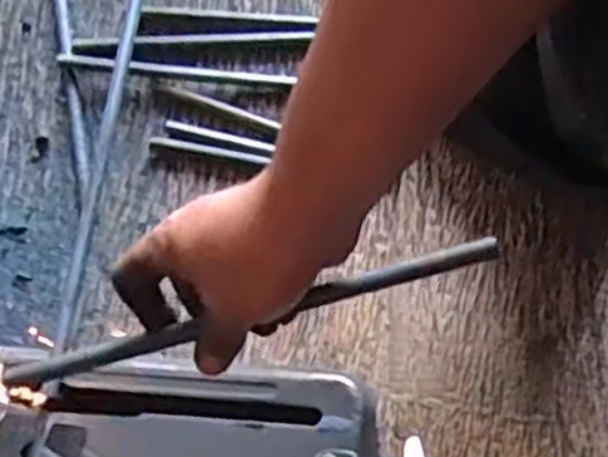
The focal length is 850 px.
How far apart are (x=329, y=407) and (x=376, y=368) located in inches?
3.18

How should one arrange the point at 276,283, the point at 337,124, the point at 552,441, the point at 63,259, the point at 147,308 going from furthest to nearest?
the point at 63,259, the point at 552,441, the point at 147,308, the point at 276,283, the point at 337,124

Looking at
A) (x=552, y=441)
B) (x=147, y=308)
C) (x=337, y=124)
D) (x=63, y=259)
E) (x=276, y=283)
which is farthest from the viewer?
(x=63, y=259)

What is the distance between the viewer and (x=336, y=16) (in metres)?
0.318

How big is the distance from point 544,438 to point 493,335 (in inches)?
3.63

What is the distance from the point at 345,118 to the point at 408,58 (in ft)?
0.125

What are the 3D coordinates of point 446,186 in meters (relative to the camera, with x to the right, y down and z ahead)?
(0.126, -0.037, 0.734)

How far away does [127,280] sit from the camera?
45.0cm

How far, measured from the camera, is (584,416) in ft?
2.202

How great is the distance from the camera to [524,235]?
71.7 centimetres

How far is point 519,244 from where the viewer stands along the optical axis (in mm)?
714

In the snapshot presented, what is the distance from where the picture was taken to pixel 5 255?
77.7 cm

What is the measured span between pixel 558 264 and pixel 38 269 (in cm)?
45.0

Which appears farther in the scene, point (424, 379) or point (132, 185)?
point (132, 185)

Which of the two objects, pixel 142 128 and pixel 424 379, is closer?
pixel 424 379

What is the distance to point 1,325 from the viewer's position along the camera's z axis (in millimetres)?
760

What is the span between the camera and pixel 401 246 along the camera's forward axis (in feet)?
2.399

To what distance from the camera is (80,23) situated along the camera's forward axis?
0.826m

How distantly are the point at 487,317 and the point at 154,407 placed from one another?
27.5 cm

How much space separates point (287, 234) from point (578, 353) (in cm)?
39.5

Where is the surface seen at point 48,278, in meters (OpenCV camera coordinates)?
(-0.219, 0.043, 0.767)

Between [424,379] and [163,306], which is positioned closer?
[163,306]

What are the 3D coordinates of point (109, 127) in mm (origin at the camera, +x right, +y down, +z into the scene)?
(-173, -91, 792)
